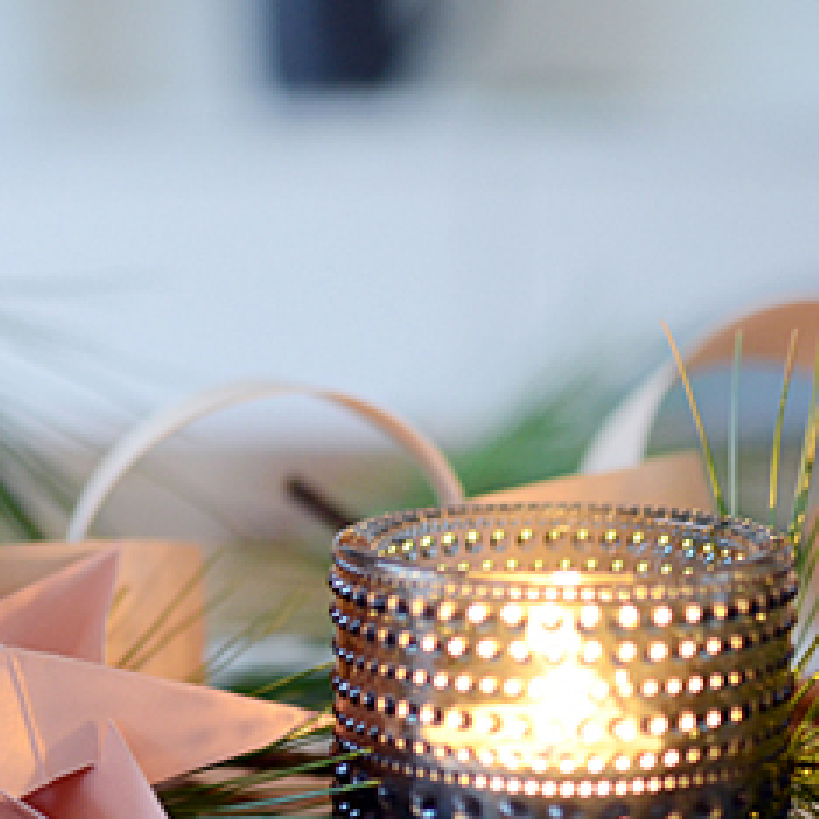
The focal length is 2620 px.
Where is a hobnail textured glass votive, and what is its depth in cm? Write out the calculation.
Location: (561, 719)
Opposite edges: (337, 694), (785, 743)
Apparent span = sqrt((785 - 337)^2 + (743 - 694)^2) = 451 px
True span ≈ 7.2 cm
Depth = focal length * true span / apparent span = 2620 * 7.2 / 451 = 41.8 cm
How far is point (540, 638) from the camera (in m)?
0.416
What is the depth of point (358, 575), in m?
0.431
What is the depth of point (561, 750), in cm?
41.6
